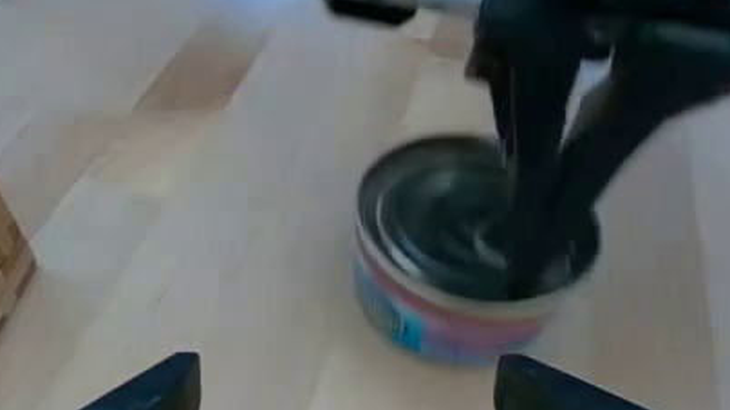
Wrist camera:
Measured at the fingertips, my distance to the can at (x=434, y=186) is 0.124 m.
